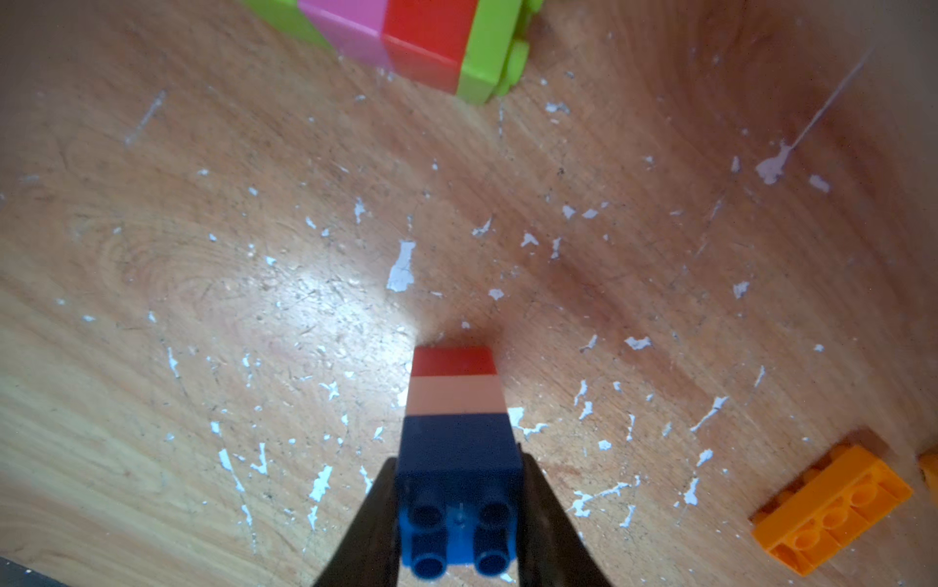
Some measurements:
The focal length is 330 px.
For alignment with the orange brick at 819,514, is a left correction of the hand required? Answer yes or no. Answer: no
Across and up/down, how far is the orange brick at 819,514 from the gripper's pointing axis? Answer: right: 6.8 inches, down: 2.9 inches
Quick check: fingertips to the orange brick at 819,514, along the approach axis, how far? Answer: approximately 1.3 inches
